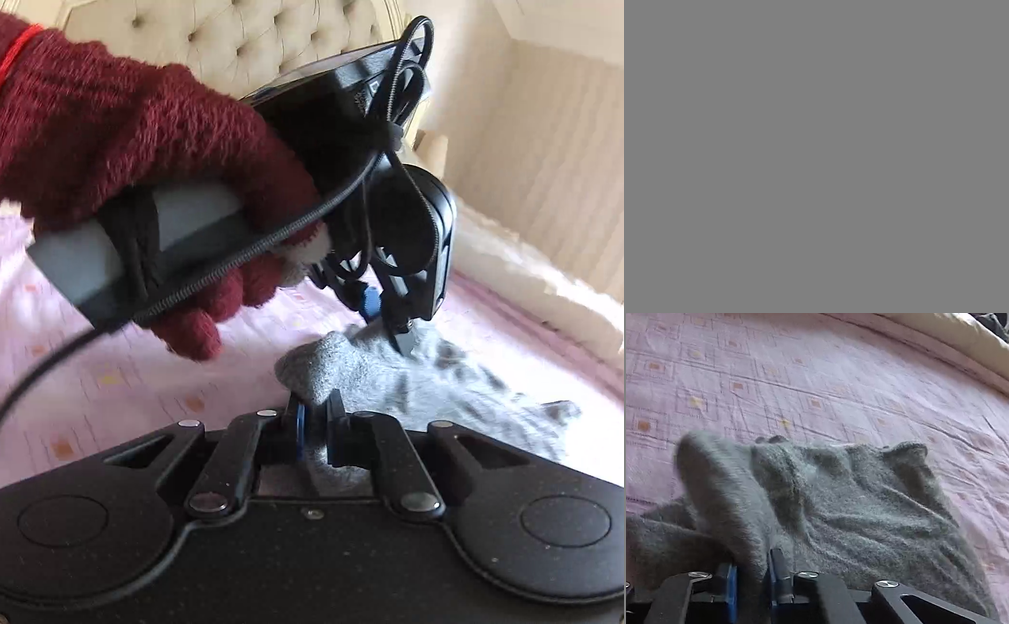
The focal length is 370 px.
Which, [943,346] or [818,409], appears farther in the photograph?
[943,346]

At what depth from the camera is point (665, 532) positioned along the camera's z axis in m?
0.17

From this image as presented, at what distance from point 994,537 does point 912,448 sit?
179 millimetres

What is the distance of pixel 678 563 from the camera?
158 mm

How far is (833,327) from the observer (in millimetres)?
583

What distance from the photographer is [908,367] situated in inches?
24.07

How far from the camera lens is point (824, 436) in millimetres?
347

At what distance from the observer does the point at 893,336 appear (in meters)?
0.69

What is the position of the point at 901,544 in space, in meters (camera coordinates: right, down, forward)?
(0.053, 0.046, 0.216)

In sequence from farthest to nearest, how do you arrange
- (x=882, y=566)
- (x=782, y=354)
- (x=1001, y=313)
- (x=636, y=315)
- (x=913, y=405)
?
(x=1001, y=313), (x=913, y=405), (x=782, y=354), (x=636, y=315), (x=882, y=566)

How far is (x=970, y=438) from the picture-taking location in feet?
1.71

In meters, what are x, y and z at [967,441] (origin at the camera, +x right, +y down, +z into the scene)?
(0.225, -0.040, 0.507)

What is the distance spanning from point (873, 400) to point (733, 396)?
0.19 metres

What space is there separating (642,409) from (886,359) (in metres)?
0.43

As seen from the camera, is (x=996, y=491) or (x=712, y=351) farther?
(x=996, y=491)

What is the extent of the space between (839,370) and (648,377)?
0.826 feet

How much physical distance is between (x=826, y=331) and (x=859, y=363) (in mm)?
90

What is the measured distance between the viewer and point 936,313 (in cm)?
71.3

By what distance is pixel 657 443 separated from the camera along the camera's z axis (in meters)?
0.24

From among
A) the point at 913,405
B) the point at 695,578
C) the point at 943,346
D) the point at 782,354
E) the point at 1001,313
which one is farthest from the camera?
the point at 1001,313

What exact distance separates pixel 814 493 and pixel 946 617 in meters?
0.15

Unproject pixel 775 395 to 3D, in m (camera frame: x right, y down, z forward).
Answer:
(-0.041, -0.073, 0.359)
